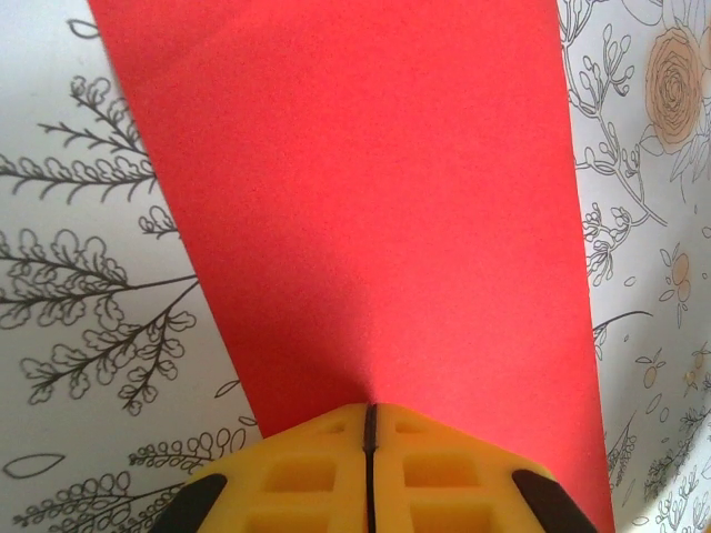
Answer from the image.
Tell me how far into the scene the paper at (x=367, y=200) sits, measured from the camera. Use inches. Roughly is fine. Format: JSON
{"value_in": 4}
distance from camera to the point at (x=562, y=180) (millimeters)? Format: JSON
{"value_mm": 121}
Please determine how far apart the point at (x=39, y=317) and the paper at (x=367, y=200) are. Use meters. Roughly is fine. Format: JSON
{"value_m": 0.06}
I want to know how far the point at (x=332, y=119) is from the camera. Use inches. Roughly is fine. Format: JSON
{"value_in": 3}
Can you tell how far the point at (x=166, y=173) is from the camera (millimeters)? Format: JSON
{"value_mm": 69}
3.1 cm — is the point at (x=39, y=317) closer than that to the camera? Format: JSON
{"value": false}
